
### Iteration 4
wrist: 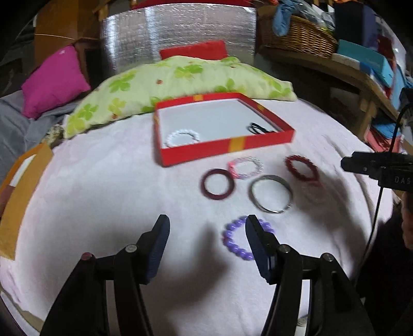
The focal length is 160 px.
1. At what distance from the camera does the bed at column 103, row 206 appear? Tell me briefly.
195 mm, roughly.

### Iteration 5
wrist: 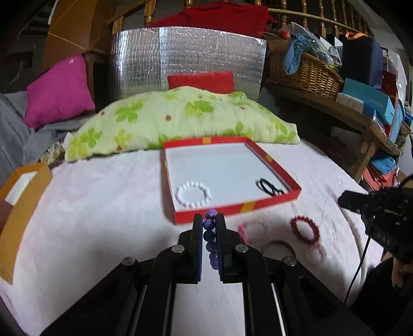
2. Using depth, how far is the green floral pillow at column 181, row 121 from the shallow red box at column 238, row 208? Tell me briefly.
About 315 mm, straight-line.
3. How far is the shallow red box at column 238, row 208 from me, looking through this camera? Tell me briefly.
The camera is 260 mm from the shallow red box at column 238, row 208.
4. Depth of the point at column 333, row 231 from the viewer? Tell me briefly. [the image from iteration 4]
Somewhere near 157 mm.
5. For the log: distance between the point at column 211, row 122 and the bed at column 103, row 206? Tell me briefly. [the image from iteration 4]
Straight line: 280 mm.
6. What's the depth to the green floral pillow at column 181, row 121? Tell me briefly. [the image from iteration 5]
I'd say 449 mm.
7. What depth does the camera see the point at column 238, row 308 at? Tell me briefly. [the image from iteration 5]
It's 146 mm away.
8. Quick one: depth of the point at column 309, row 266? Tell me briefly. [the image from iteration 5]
Roughly 184 mm.
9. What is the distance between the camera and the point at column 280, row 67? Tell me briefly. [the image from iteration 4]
903 mm.
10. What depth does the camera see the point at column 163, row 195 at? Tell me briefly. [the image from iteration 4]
It's about 211 mm away.
